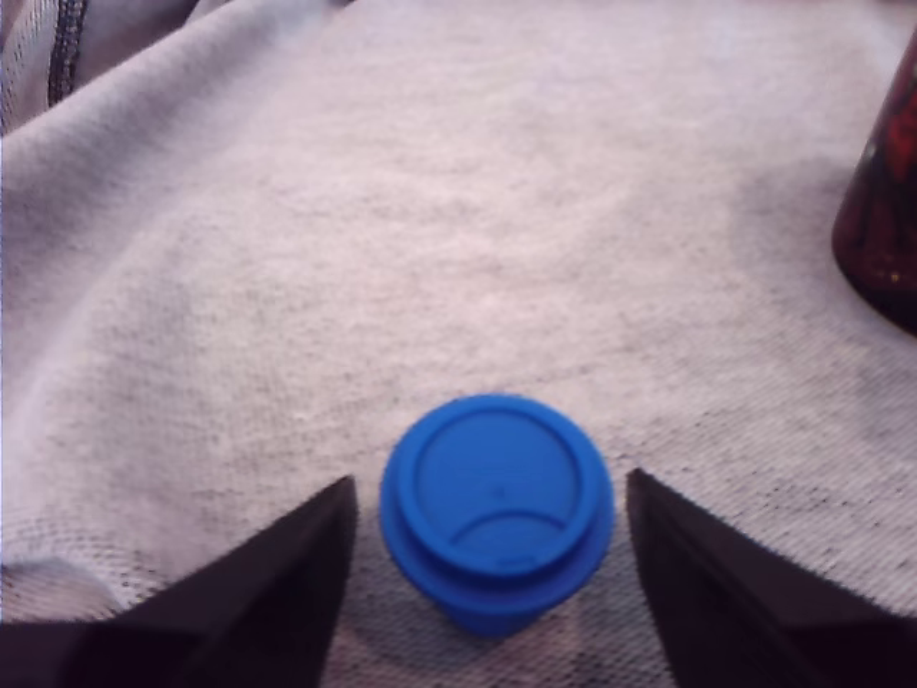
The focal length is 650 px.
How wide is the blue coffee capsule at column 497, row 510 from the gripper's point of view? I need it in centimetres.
3 centimetres, roughly.
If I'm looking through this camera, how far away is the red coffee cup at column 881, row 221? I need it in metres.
Somewhere near 0.16 metres.
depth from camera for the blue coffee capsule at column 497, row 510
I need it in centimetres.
It's 9 centimetres away.
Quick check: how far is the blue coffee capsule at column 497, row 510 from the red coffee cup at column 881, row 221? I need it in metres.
approx 0.13 metres
